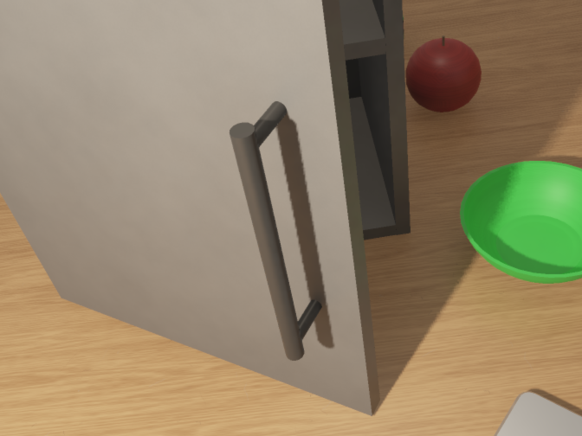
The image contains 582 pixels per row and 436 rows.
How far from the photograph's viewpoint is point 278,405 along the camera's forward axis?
1.702ft

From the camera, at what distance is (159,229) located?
0.46 metres

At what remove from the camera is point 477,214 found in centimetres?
59.3

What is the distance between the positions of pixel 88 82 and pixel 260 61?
0.12 metres

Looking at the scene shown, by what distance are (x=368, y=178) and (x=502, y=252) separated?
14.1 cm

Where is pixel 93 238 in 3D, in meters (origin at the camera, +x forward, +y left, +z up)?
(0.514, 0.138, -0.014)

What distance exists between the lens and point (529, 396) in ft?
1.58

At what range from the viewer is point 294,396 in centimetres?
52.2

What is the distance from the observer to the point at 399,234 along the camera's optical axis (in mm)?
618

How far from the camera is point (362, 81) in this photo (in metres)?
0.71

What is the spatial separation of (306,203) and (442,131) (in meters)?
0.37

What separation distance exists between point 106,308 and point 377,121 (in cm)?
27.4

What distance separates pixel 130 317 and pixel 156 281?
0.08m

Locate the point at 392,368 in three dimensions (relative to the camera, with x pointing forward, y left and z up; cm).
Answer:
(52.6, -7.4, -11.0)

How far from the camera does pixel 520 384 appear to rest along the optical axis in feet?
1.65

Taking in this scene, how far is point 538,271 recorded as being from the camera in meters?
0.56

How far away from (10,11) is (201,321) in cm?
24.4

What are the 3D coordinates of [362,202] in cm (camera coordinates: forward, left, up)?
(63.5, -6.3, 1.3)
